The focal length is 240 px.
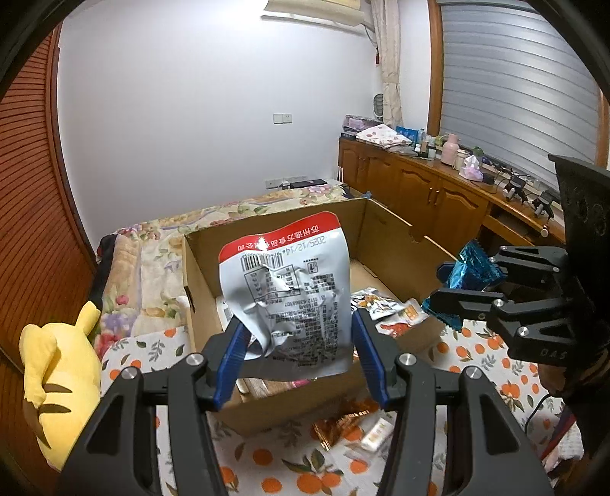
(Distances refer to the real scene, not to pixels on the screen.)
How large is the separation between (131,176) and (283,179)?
1.39 metres

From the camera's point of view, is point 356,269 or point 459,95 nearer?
point 356,269

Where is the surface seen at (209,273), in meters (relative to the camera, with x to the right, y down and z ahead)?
(-0.141, 0.030, 0.331)

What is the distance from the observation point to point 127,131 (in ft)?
4.06

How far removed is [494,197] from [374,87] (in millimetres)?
1720

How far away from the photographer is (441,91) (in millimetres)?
1326

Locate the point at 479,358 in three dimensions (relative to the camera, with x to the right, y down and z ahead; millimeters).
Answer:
(267, 160, 253)

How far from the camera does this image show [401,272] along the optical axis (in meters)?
0.35

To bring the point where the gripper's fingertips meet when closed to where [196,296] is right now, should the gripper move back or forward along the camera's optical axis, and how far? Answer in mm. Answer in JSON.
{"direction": "forward", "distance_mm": 105}

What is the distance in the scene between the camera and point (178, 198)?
1761 millimetres

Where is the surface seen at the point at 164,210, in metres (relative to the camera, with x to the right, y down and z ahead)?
(-1.204, -0.375, 1.745)

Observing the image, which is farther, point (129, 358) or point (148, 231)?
point (148, 231)

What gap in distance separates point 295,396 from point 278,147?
6.801 ft

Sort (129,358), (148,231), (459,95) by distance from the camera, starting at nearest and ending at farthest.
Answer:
(129,358) → (148,231) → (459,95)

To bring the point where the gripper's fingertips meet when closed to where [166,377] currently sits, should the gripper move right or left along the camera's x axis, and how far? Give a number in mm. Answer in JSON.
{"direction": "left", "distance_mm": 50}

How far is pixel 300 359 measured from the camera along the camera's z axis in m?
0.11

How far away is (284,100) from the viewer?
1.69m

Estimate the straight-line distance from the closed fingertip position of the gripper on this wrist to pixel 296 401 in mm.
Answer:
89

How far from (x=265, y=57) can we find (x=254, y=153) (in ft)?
2.90

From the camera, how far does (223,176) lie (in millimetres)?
1852

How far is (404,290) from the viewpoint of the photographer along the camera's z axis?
0.35 meters

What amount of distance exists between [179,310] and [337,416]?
61.9 cm

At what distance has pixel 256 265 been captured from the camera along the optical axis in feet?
0.36

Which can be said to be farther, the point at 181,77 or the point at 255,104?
the point at 255,104

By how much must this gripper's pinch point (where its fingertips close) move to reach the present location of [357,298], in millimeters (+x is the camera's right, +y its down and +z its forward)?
(83, 34, 215)

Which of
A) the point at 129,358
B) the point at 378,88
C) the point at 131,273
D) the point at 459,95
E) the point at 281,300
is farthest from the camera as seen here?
the point at 378,88

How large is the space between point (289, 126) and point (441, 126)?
1.33 metres
